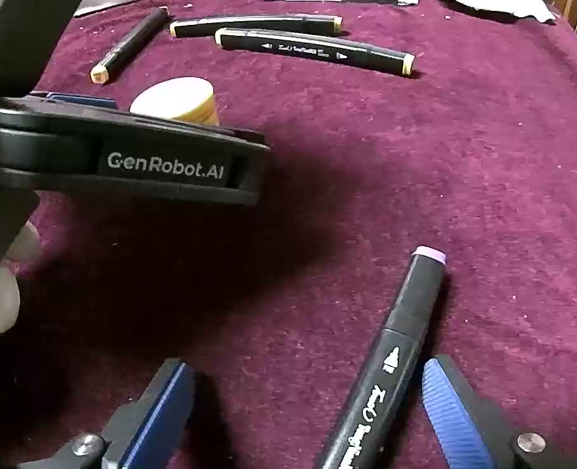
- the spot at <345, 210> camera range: 16 cm
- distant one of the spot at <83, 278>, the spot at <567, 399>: the spot at <83, 278>
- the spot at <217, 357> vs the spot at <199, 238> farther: the spot at <199, 238>
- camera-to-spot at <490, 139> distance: 19 cm
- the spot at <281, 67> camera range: 25 cm
